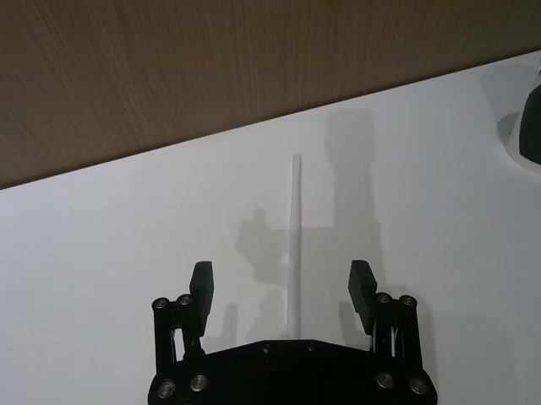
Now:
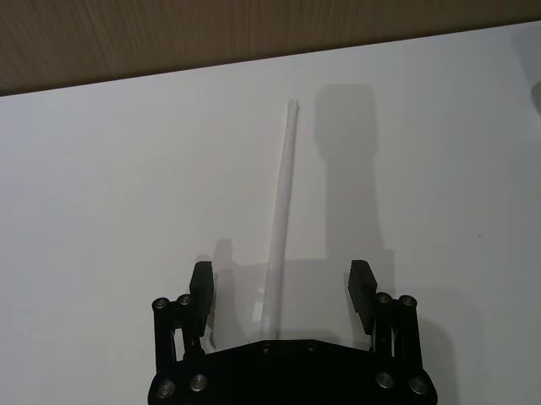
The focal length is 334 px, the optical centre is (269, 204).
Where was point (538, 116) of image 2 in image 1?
[504, 148]
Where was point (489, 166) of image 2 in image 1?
[463, 196]
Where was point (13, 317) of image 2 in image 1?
[96, 348]
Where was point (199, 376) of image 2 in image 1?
on the gripper
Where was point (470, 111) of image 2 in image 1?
[445, 149]
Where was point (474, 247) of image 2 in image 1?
[453, 267]
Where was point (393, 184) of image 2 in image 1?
[383, 219]
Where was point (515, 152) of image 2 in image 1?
[485, 182]
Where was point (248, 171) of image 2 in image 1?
[265, 218]
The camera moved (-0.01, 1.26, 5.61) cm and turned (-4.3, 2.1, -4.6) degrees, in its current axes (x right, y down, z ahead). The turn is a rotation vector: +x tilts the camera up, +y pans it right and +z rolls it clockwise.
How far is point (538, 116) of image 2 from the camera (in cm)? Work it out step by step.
Same point in image 1: (504, 148)
Lens distortion: small
With the camera's turn undone = (504, 148) rotated by (4.3, -2.1, 4.6) degrees = (494, 142)
Disparity in x = 494 - 538 = -44 px
Pixels from centre = 494 - 269 = 225 px
Depth = (focal length * move right - pixels from centre * move ahead) / disparity = (334 * (-0.01) - 225 * 5.61) / (-44) = (-3.34 - 1262.25) / (-44) = -1265.59 / (-44) = 28.8 cm
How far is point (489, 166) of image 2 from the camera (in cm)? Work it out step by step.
Same point in image 1: (463, 196)
Lens distortion: small
With the camera's turn undone = (463, 196) rotated by (4.3, -2.1, 4.6) degrees = (449, 186)
Disparity in x = 449 - 489 = -40 px
Pixels from centre = 449 - 269 = 180 px
Depth = (focal length * move right - pixels from centre * move ahead) / disparity = (334 * (-0.01) - 180 * 5.61) / (-40) = (-3.34 - 1009.8) / (-40) = -1013.14 / (-40) = 25.3 cm
